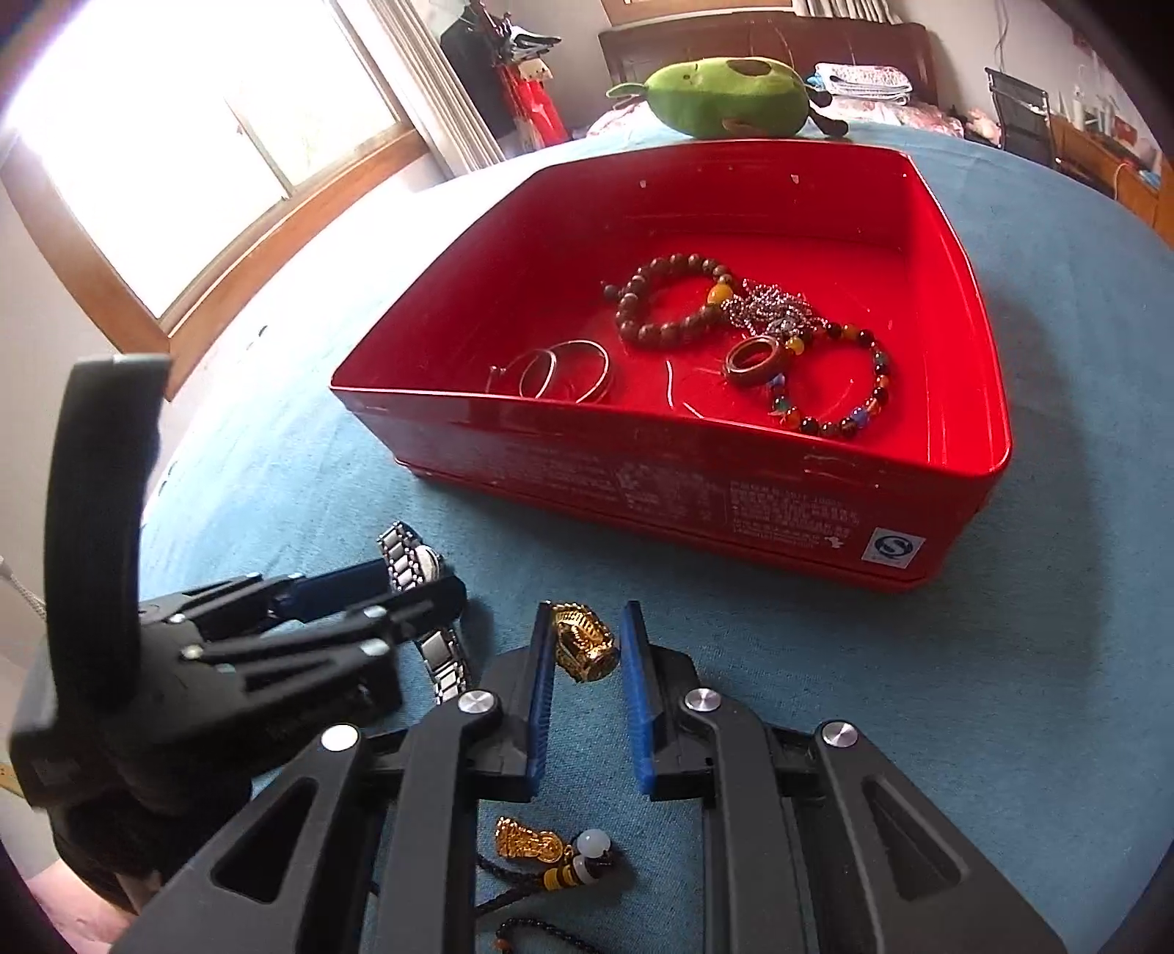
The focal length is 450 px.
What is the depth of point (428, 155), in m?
1.447
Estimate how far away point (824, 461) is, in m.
0.087
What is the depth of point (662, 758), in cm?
6.8
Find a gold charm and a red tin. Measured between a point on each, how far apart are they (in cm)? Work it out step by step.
Gold charm: at (584, 643), depth ~ 11.9 cm
Red tin: at (734, 498), depth ~ 11.6 cm
Offset across the image ~ 5.6 cm
Depth offset = 11.9 - 11.6 = 0.3 cm
Distance = sqrt(offset across the image**2 + depth offset**2) = sqrt(5.6**2 + 0.3**2) = 5.6 cm
